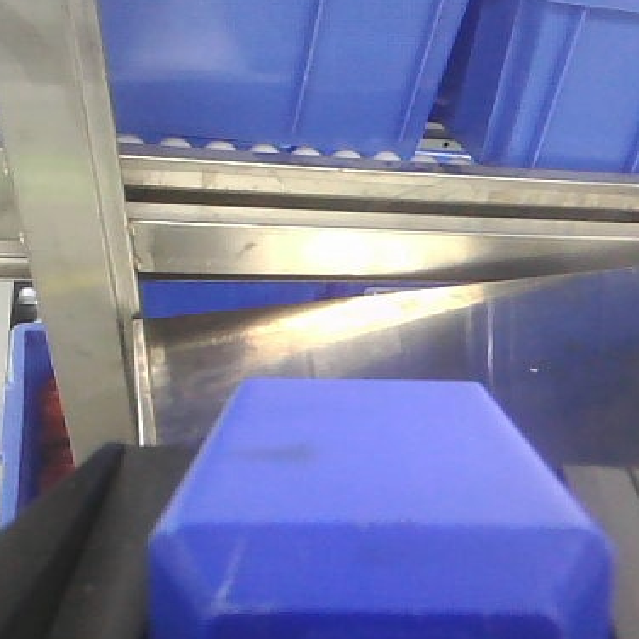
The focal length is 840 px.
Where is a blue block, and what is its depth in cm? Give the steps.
Location: (379, 576)
Edges: (151, 578), (610, 581)
Span in pixels = √((610 - 151)² + (581 - 578)²) = 459 px
Real span ≈ 4.0 cm
Distance from the camera = focal length × real span / span in pixels = 840 × 4.0 / 459 = 7.3 cm
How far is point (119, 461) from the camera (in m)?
0.111
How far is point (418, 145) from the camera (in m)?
0.739
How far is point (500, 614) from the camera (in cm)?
6.9
